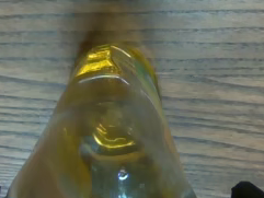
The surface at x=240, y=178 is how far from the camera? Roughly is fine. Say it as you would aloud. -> Twenty-one centimetres.
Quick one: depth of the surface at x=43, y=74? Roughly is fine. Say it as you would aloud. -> Nineteen centimetres.
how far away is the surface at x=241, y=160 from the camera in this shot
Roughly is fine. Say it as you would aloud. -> Twenty-one centimetres.
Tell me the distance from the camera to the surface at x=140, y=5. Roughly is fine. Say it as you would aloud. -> Eighteen centimetres.
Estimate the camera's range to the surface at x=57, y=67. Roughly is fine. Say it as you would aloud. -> Nineteen centimetres.
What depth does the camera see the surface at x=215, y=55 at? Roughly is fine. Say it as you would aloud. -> Nineteen centimetres.
